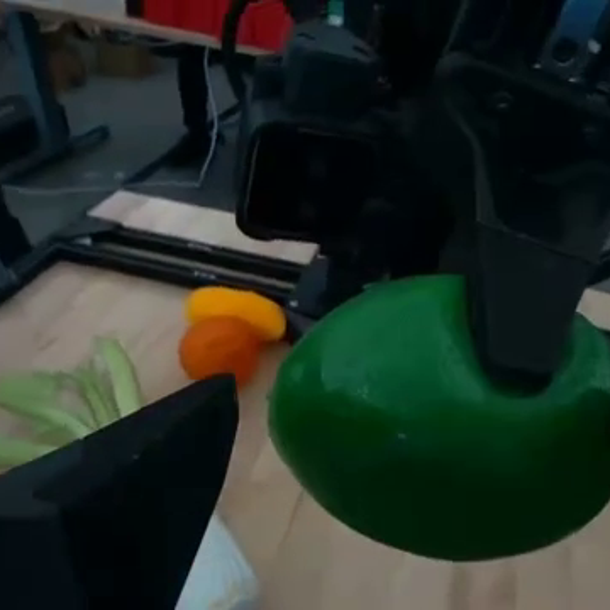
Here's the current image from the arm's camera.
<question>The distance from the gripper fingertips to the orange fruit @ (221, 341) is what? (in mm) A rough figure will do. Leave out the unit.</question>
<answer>444</answer>
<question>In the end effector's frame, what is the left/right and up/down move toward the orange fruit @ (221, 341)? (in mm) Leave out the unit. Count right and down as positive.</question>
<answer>(-170, 150)</answer>
